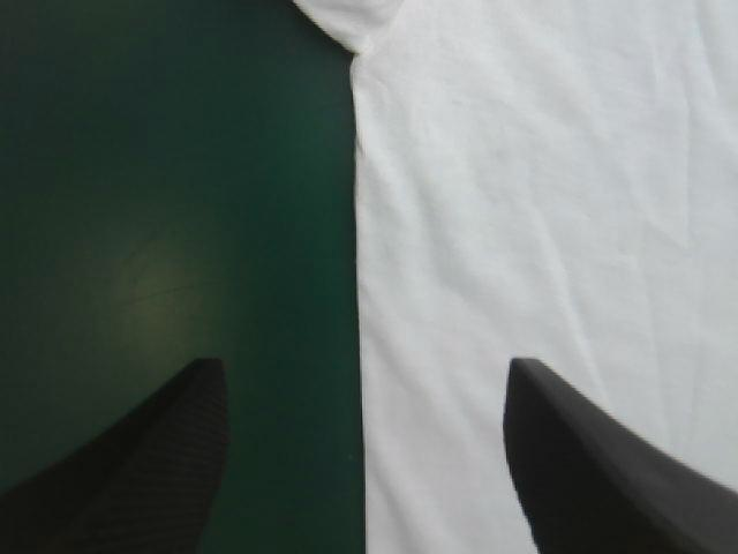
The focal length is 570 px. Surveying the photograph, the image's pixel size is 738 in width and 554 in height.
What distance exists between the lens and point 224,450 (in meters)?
0.118

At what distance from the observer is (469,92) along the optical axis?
21.5cm

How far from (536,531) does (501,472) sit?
0.462ft

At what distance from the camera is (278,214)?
0.223 m

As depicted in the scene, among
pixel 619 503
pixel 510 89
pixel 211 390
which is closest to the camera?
pixel 619 503

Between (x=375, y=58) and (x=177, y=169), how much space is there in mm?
87

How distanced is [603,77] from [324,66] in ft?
0.339

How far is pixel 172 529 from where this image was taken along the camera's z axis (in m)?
0.091

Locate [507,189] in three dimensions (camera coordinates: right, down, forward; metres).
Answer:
(0.054, -0.022, 0.216)

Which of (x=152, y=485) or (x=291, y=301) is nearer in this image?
(x=152, y=485)

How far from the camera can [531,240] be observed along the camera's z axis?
0.218 metres

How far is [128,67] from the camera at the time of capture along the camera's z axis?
0.712ft

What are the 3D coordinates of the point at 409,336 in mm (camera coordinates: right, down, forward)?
(18, 35, 228)

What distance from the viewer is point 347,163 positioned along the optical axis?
0.219 metres

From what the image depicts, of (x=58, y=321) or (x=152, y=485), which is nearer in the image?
(x=152, y=485)

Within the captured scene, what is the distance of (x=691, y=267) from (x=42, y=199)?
25.1cm

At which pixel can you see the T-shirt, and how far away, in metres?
(554, 208), 0.214 metres

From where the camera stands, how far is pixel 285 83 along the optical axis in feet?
0.709
